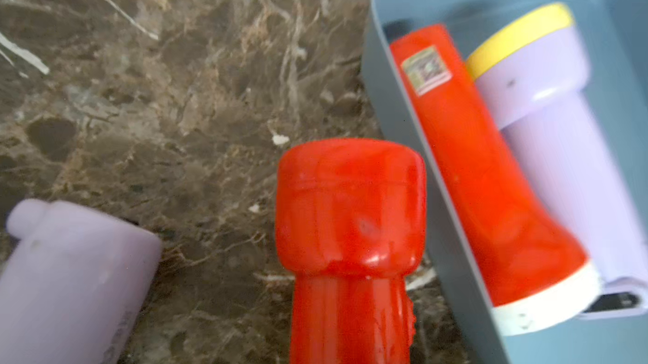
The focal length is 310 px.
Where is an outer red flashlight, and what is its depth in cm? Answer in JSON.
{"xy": [352, 185], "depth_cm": 7.8}
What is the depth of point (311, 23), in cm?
15.0
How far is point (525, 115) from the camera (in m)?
0.129
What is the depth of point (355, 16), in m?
0.156
